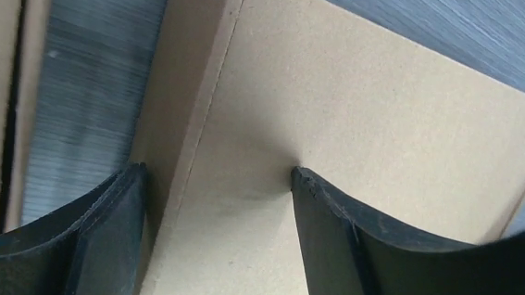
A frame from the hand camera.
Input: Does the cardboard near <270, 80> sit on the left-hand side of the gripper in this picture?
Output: No
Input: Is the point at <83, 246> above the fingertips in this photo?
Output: No
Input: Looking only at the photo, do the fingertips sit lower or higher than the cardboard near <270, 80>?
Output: Lower
